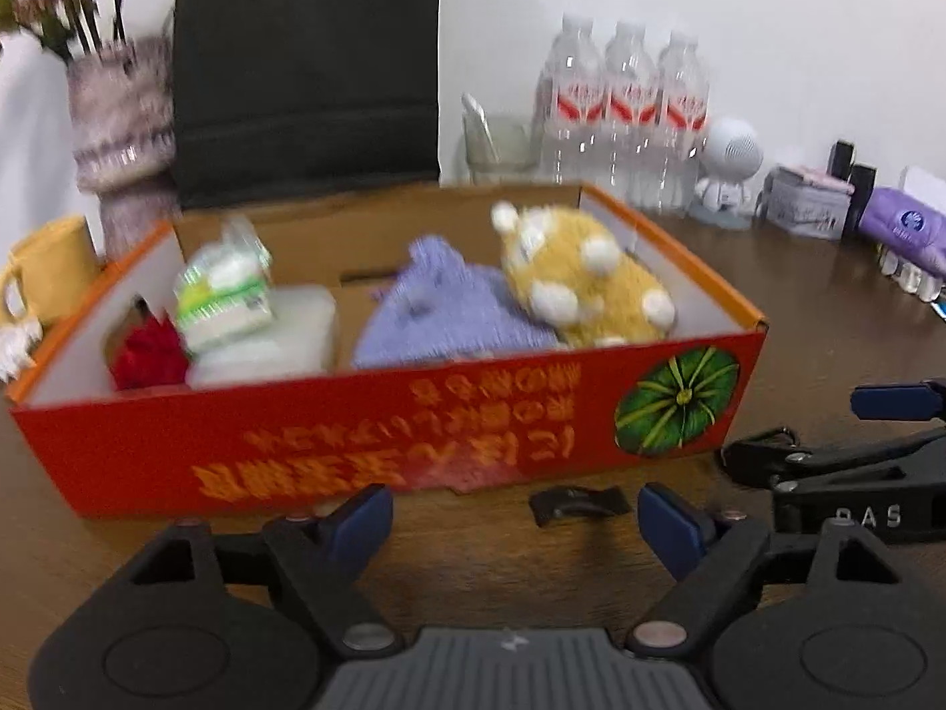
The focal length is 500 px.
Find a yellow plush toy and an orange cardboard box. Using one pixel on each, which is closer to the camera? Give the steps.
Yellow plush toy: at (568, 269), depth ≈ 21.9 cm
Orange cardboard box: at (460, 426), depth ≈ 18.1 cm
Compare the depths: 18.1 < 21.9
Answer: orange cardboard box
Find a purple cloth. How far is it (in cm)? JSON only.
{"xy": [445, 308], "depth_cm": 26.1}
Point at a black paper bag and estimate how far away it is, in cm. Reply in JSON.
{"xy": [305, 43], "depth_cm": 33.8}
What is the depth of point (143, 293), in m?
0.26
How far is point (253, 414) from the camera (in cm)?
15.4
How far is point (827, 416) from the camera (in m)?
0.26
